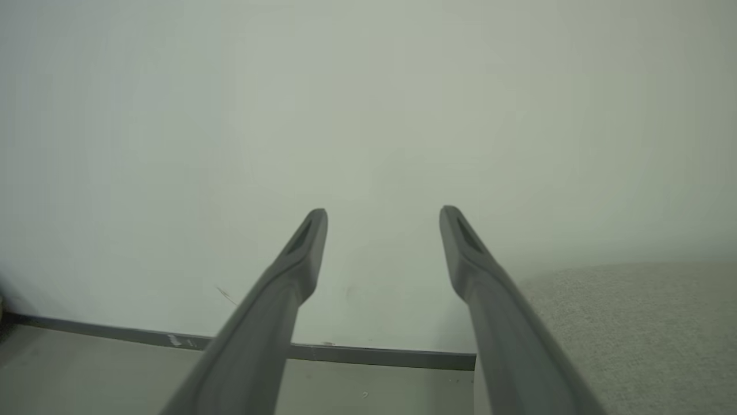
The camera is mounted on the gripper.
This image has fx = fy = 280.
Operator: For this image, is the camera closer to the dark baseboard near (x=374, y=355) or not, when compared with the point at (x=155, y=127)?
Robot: No
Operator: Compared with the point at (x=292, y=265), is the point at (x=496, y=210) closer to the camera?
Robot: No
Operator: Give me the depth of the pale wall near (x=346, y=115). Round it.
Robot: Approximately 0.36 meters.
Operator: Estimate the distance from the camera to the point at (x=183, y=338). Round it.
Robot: 0.66 meters.
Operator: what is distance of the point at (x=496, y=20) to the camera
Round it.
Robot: 0.28 meters or so.
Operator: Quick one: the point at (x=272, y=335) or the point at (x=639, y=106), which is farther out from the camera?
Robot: I think the point at (x=639, y=106).
